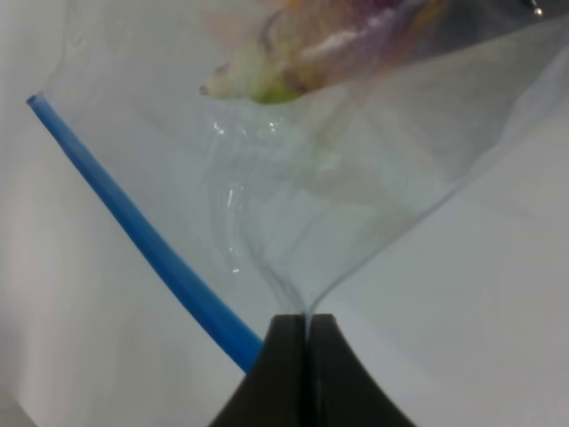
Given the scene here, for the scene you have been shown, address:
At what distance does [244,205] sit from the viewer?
27.0cm

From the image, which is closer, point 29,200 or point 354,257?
point 354,257

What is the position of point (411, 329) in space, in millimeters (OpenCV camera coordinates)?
(45, 42, 197)

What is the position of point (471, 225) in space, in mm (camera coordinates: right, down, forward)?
(62, 4, 183)

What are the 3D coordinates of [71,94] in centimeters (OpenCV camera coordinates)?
(-15.5, -8.6, 39.5)

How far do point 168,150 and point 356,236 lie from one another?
5.58 inches

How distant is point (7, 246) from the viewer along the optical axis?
0.474 meters

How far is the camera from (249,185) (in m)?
0.269

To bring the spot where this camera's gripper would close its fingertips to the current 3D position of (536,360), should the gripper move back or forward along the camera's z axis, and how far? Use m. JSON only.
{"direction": "forward", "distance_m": 0.045}

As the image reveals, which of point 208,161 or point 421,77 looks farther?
point 208,161

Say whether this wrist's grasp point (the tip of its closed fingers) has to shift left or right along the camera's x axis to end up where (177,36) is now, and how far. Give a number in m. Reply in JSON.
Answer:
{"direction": "left", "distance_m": 0.065}

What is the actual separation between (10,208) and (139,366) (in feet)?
0.759

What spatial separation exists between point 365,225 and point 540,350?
3.24 inches

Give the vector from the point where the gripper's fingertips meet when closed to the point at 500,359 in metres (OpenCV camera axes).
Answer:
(0.065, 0.016, 0.052)

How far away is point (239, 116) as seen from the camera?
0.906ft

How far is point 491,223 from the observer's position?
17.8 centimetres

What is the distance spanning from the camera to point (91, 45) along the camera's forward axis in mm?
382

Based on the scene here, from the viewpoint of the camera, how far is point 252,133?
0.270 metres

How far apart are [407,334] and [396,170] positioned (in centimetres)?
6.3

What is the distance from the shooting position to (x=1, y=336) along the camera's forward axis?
18.69 inches

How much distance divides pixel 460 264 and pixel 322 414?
0.117 meters

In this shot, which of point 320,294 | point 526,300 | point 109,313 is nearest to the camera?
point 526,300

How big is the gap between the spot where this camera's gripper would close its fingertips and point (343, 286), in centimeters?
10.3

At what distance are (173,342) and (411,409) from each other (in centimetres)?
15.4

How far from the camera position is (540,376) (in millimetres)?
164

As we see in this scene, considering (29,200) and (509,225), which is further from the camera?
(29,200)

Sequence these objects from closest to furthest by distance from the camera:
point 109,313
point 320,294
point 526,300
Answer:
point 526,300 < point 320,294 < point 109,313
